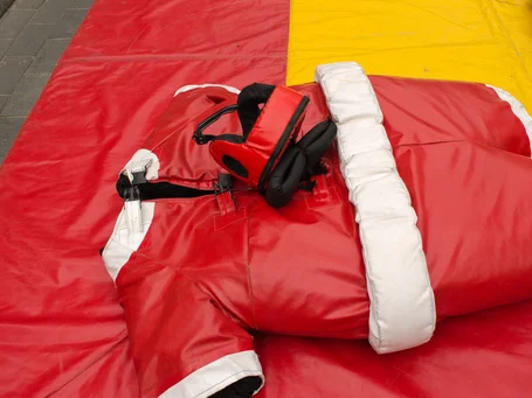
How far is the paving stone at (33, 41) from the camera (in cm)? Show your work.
Edges: (10, 54), (52, 25)
True span ≈ 25.4 cm
Span in the image = √((52 − 10)² + (54 − 25)²) = 51 px
Focal length ≈ 490 px
Distance from the camera = focal length × true span ÷ span in the image = 490 × 25.4 ÷ 51 = 244.0 cm
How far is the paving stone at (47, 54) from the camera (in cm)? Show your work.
Edges: (59, 37), (39, 71)
True span ≈ 19.0 cm
Span in the image = √((59 − 39)² + (71 − 37)²) = 39 px
Distance from the camera = focal length × true span ÷ span in the image = 490 × 19.0 ÷ 39 = 238.7 cm
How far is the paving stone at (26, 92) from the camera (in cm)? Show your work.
Edges: (2, 115), (50, 74)
True span ≈ 27.9 cm
Span in the image = √((50 − 2)² + (115 − 74)²) = 63 px
Distance from the camera = focal length × true span ÷ span in the image = 490 × 27.9 ÷ 63 = 217.0 cm
